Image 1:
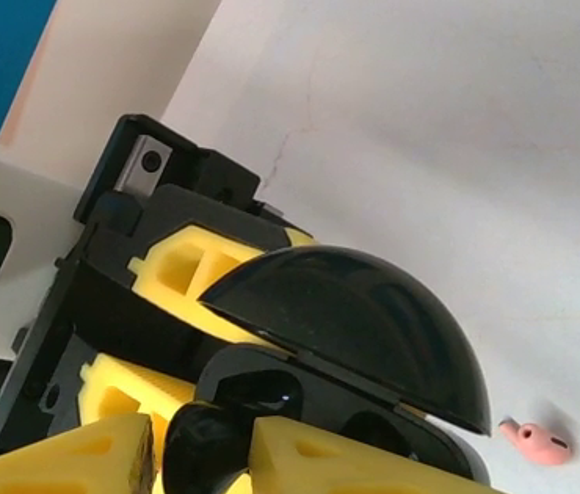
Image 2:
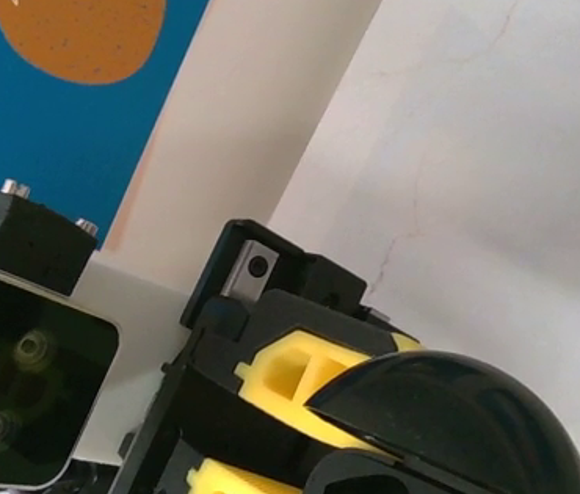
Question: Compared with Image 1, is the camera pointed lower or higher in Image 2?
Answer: higher

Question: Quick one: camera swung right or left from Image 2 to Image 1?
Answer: right

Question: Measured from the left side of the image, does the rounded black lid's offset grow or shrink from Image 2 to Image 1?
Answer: shrink

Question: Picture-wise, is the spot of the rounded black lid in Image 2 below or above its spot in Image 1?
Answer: below

